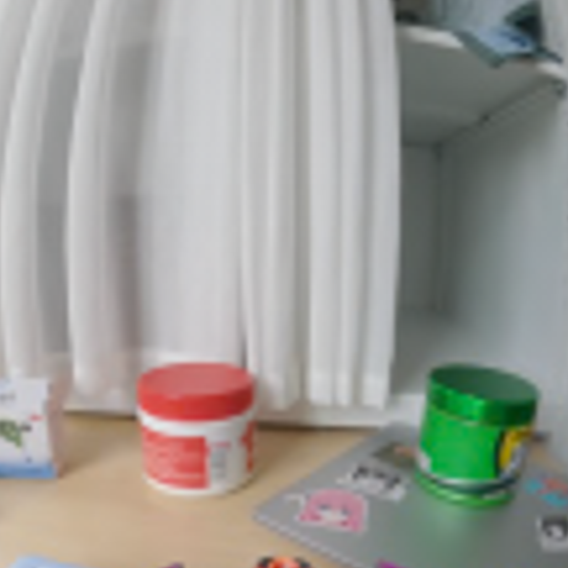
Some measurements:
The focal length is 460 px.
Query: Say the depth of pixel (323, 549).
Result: 25.3cm
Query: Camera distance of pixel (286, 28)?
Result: 36.8cm
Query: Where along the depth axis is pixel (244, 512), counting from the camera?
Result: 30.7cm
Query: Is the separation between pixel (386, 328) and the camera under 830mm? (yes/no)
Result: yes
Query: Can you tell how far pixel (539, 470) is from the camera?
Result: 34.0cm
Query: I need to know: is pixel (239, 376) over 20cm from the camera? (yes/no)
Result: yes
